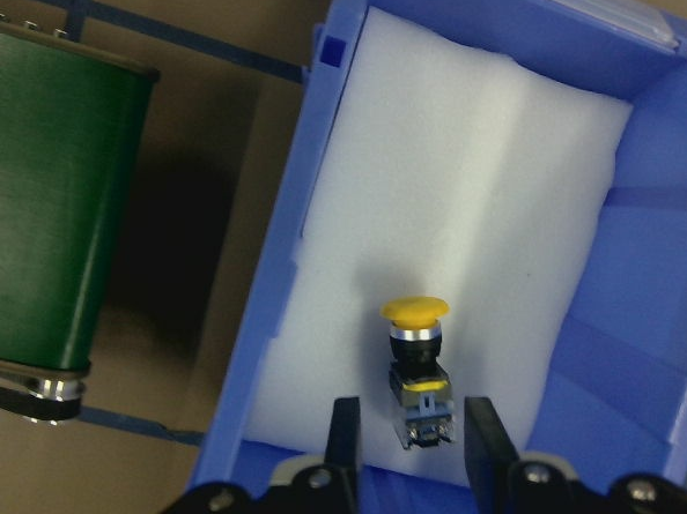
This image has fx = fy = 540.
Looking through the wrist camera, the vertical separation between the gripper's forward line and the yellow button @ (410, 312) is 0.2 cm up.
Along the tool axis, the yellow button @ (410, 312) sits beyond the tool tip by 13.3 cm.
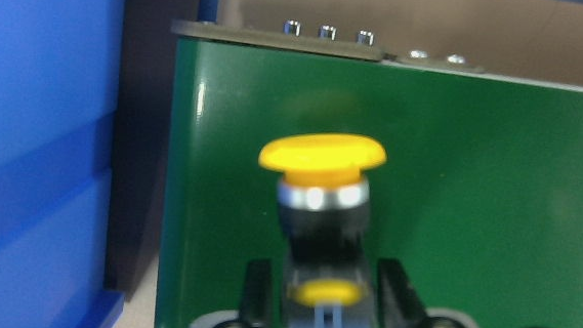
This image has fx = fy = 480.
Looking through the wrist camera, the vertical separation between the gripper's forward line and the yellow button @ (314, 160) is 4.4 cm up.
